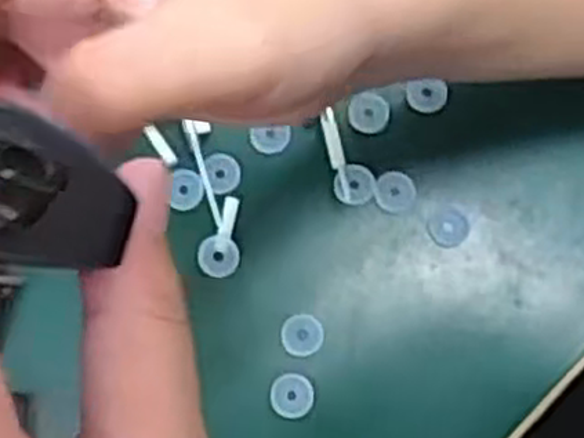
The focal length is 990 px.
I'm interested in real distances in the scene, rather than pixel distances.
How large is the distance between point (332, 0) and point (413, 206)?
19.4 centimetres

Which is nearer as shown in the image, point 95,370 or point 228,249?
point 95,370

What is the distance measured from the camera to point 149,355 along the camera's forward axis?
0.591ft

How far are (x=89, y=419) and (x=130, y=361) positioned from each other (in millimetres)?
13

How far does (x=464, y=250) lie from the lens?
421 mm

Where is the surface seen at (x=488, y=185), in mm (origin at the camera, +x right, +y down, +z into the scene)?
(83, -14, 423)

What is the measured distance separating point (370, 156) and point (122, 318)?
25.4 cm

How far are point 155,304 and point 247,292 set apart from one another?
0.235 meters

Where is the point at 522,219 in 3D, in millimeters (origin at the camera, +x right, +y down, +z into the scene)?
(97, 0, 421)

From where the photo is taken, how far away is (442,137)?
16.64 inches

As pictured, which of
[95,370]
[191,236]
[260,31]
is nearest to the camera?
[95,370]

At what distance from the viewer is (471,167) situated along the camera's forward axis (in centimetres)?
42.3

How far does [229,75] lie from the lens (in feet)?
0.717

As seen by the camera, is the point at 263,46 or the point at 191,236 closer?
the point at 263,46

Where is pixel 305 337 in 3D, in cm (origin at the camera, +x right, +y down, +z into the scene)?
(0.5, 4.8, 40.7)

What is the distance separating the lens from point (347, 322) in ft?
1.383

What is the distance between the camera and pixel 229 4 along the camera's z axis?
22.0cm

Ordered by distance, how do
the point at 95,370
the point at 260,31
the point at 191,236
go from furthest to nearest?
the point at 191,236, the point at 260,31, the point at 95,370

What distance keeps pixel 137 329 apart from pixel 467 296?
265 millimetres

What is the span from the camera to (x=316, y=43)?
0.229m

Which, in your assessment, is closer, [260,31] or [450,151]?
[260,31]

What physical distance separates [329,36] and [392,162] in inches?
7.57

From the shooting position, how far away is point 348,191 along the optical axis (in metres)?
0.419
